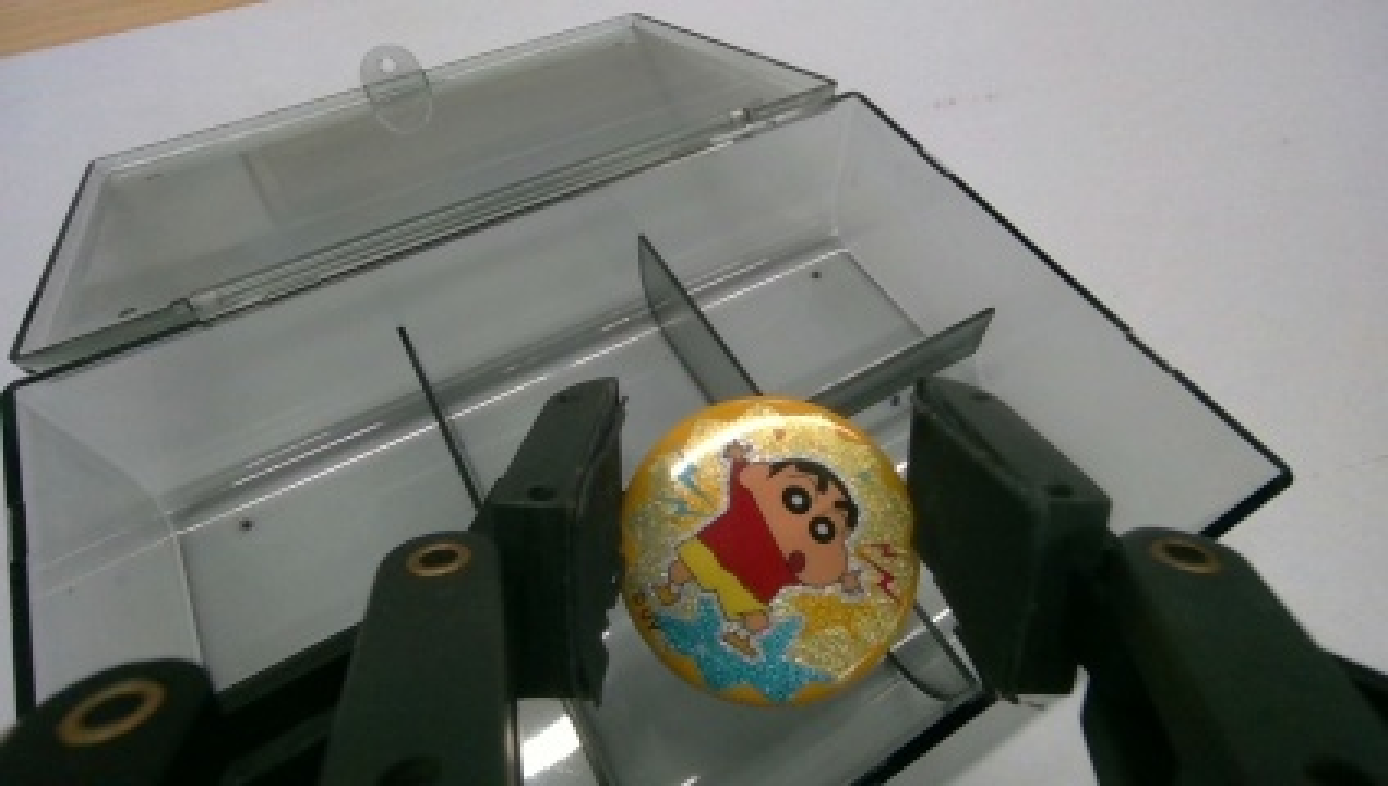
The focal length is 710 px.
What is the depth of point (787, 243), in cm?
20.0
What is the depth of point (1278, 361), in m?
0.187
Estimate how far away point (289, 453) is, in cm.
16.0
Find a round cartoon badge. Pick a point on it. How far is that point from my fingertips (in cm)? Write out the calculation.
Where the fingertips would meet: at (755, 440), depth ~ 11.4 cm
Round cartoon badge: at (767, 584), depth ~ 8.8 cm
Ahead = object depth - fingertip depth = 8.8 - 11.4 = -2.6 cm
Right of the fingertips ~ -0.1 cm
Down from the fingertips ~ 1.6 cm
Straight-line distance = sqrt(ahead**2 + right**2 + down**2) = sqrt((-2.6)**2 + (-0.1)**2 + 1.6**2) = 3.1 cm
